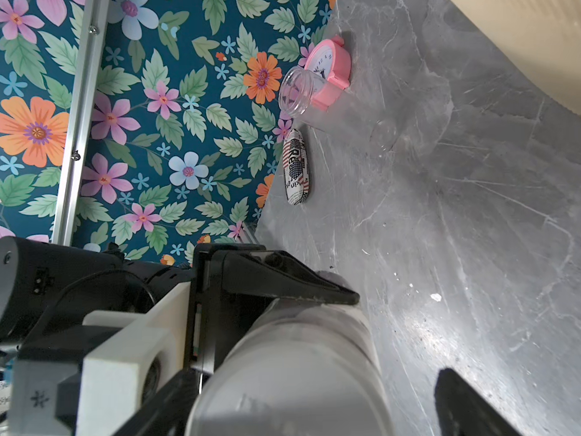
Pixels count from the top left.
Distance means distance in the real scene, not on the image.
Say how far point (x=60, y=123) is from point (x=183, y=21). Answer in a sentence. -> Between point (x=60, y=123) and point (x=183, y=21), the distance is 29.6 centimetres.
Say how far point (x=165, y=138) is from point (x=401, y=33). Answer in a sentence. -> Between point (x=165, y=138) and point (x=401, y=33), the distance is 50.9 centimetres.
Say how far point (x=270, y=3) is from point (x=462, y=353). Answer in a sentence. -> Between point (x=270, y=3) and point (x=462, y=353), the distance is 69.2 centimetres.
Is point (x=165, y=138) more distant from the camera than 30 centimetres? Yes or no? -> yes
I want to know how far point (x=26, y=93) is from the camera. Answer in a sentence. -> Point (x=26, y=93) is at a depth of 52.8 centimetres.
